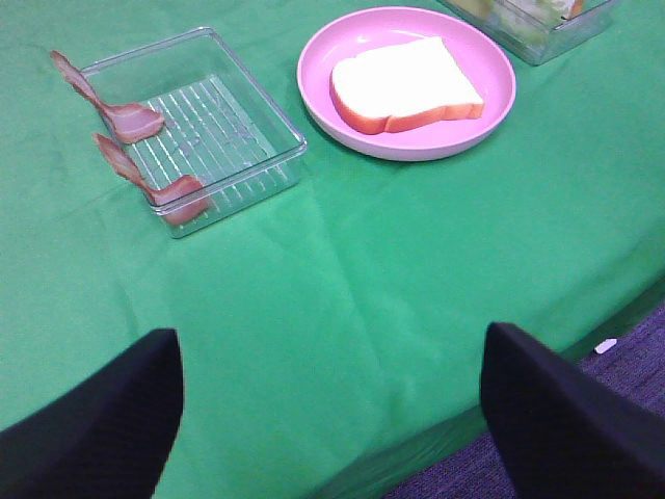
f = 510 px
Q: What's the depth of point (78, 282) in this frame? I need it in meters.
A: approx. 0.393 m
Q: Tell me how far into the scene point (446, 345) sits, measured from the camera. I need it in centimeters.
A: approx. 36.9 cm
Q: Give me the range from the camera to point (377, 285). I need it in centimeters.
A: approx. 39.6 cm
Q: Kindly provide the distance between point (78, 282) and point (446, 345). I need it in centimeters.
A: approx. 27.9 cm
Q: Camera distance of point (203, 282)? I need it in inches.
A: approx. 15.5 in
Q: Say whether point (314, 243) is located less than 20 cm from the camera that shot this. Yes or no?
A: no
